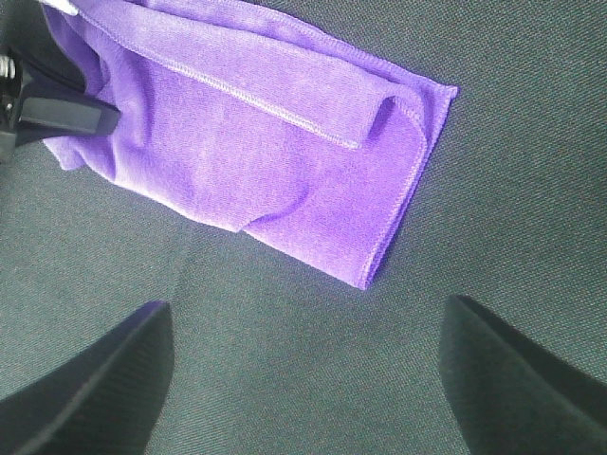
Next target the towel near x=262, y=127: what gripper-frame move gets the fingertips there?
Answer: Left 27 mm / up 19 mm / forward 213 mm.
